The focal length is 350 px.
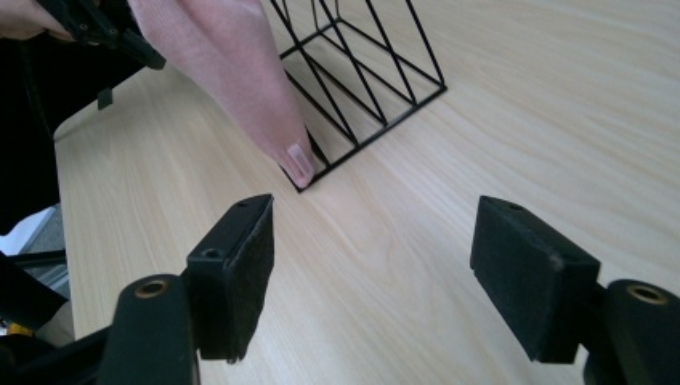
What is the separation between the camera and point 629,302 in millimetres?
62

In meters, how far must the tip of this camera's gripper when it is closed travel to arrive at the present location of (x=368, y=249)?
0.14

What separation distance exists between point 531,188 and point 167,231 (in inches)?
11.99

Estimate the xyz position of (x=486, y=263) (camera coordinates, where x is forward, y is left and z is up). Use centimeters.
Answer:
(9.6, -4.1, -2.0)

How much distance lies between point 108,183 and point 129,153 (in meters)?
0.04

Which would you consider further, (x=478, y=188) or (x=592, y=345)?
(x=478, y=188)

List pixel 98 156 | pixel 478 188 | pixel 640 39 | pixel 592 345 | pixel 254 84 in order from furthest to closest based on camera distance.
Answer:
pixel 98 156
pixel 640 39
pixel 478 188
pixel 254 84
pixel 592 345

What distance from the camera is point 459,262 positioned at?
22.7cm

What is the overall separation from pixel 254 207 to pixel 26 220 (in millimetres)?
1690

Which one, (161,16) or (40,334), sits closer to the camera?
(161,16)

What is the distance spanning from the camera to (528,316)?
0.08 m

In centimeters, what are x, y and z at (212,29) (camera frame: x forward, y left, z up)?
(20.6, 7.5, 9.7)

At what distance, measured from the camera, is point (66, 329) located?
1.323 ft

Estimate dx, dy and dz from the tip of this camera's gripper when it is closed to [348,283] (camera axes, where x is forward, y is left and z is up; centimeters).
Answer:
(13.0, 0.2, -5.7)

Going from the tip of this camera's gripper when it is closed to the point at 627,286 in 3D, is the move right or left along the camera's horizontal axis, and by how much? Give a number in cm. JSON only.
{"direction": "right", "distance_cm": 4.6}

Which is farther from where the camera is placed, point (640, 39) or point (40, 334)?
point (40, 334)

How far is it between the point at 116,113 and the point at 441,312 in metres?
0.47

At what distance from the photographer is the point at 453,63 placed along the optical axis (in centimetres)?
32.6

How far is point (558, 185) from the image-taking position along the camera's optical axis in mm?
235

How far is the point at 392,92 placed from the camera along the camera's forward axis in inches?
12.88

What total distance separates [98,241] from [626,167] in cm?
44.7

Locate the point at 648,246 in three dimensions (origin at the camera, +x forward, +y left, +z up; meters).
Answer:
(0.201, -0.180, -0.031)

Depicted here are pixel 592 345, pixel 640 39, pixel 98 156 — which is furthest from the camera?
pixel 98 156

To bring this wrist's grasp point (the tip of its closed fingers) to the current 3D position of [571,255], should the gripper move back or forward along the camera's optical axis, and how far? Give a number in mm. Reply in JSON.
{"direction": "back", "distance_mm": 44}

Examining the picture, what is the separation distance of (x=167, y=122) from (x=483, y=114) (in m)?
0.35

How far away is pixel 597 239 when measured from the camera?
0.21 m

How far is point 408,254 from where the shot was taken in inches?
9.47
